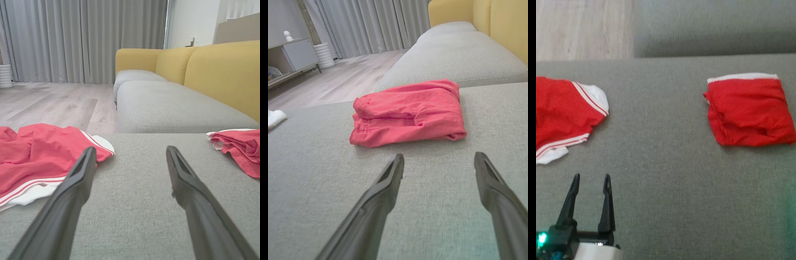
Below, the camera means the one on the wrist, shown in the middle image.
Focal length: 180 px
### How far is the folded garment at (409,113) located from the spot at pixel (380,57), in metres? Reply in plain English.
The folded garment at (409,113) and the spot at pixel (380,57) sit about 3.17 m from each other.

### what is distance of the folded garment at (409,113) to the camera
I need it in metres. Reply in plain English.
The distance between the lens and the folded garment at (409,113) is 0.22 m.

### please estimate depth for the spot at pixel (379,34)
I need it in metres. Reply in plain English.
The depth of the spot at pixel (379,34) is 3.57 m.

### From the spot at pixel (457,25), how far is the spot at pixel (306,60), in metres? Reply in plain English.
The distance from the spot at pixel (457,25) to the spot at pixel (306,60) is 2.08 m.

